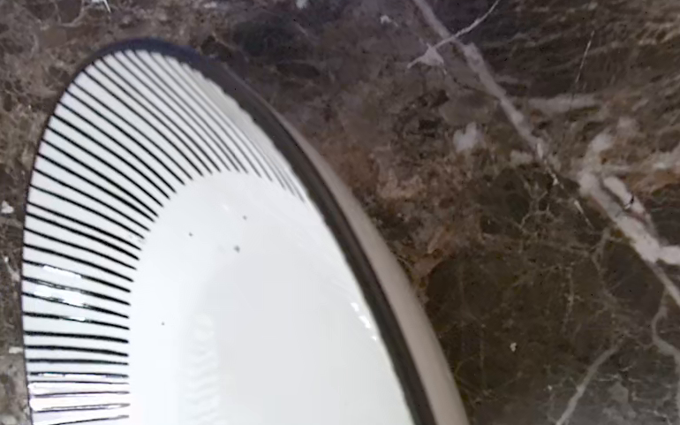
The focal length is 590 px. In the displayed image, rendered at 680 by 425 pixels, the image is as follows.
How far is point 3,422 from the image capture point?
0.836 ft

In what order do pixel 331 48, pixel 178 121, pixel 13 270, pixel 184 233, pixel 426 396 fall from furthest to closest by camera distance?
pixel 13 270 → pixel 331 48 → pixel 184 233 → pixel 178 121 → pixel 426 396

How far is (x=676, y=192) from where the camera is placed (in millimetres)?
165

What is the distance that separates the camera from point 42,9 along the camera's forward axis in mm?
253

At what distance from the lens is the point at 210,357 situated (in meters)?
0.173

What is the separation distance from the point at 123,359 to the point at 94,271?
0.083 feet

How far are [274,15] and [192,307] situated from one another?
3.83 inches

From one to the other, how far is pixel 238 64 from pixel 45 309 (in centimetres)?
9.3

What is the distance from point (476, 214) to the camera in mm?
189

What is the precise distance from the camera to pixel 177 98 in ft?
0.455

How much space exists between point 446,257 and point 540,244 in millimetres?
31

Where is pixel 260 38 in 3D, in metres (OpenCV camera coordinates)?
(-0.023, -0.052, 0.221)

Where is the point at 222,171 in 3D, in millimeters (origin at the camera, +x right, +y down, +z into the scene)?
(-24, -7, 148)

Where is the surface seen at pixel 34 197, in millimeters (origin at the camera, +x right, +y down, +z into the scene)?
(-77, -1, 186)

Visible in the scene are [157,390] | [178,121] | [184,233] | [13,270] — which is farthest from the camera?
[13,270]

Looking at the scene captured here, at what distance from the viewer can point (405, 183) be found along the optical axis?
0.199 m

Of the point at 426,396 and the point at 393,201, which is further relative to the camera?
the point at 393,201

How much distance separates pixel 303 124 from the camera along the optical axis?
21.4 cm

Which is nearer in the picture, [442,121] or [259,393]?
[259,393]

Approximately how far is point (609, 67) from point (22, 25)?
20.4 cm

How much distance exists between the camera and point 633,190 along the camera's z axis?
170 mm

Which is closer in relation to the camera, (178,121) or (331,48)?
(178,121)

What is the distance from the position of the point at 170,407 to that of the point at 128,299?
0.031 m
